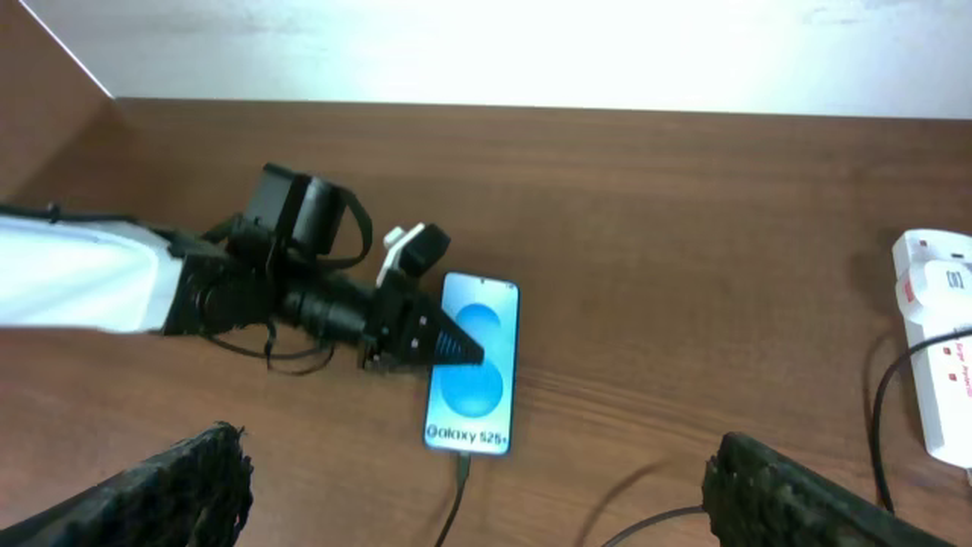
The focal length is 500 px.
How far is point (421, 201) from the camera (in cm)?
61.8
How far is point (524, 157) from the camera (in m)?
0.632
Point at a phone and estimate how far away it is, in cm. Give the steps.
Pixel: (471, 388)
Edges: (465, 450), (486, 278)
Size in pixels = √((486 - 465)² + (450 - 278)²) = 173 px
Real size ≈ 15.3 cm
Distance from the camera = focal length · real size / size in pixels = 500 · 15.3 / 173 = 44.2 cm
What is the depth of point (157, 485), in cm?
7.1
